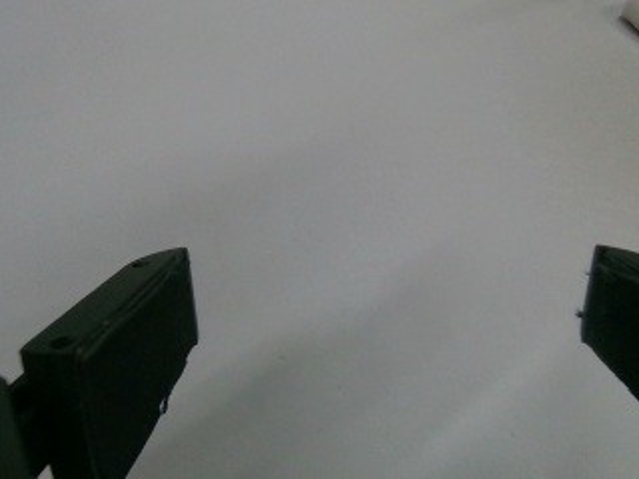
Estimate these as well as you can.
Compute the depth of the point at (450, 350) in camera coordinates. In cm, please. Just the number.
14.0
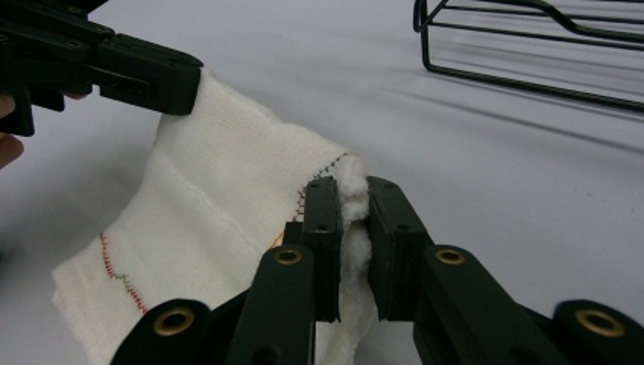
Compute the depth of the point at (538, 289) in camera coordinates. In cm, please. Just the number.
12.5
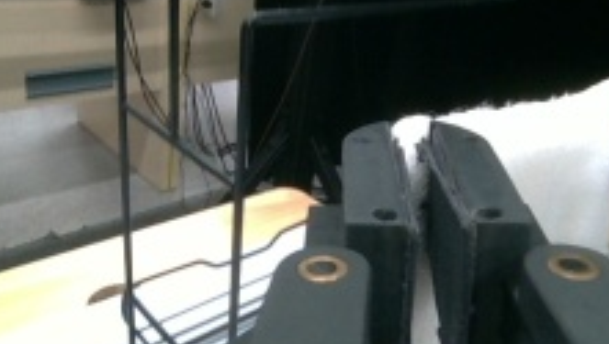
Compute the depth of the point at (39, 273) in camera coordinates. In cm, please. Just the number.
51.5
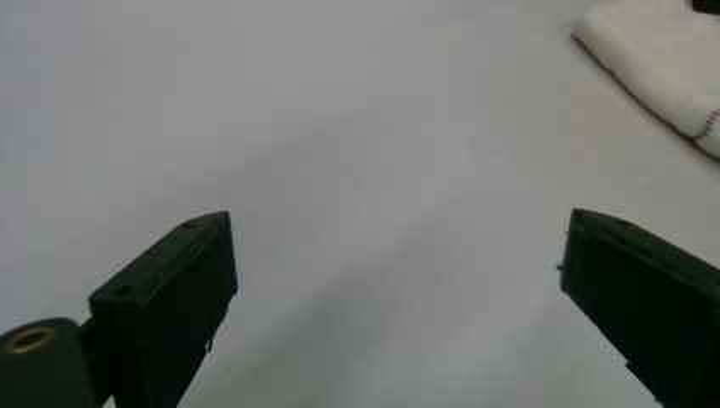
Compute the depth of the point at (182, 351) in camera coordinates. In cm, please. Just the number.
7.1
